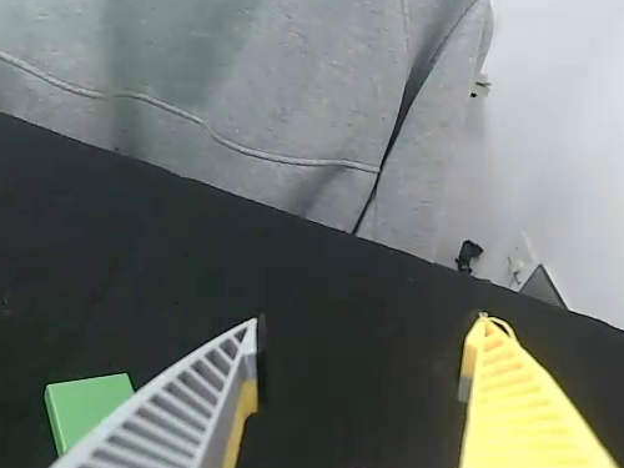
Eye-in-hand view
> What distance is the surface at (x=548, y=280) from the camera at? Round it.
Approximately 100 cm.
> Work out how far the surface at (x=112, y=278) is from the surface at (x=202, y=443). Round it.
Roughly 25 cm in a straight line.
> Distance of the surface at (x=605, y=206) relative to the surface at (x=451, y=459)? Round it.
Around 75 cm, point to point.
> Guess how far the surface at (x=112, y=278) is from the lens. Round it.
It's 32 cm away.
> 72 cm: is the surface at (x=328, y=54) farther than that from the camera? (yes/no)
no
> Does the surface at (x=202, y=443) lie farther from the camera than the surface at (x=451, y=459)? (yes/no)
no
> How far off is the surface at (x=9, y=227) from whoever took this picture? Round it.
The camera is 32 cm from the surface at (x=9, y=227).
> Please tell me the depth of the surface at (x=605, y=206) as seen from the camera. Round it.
I'd estimate 92 cm.
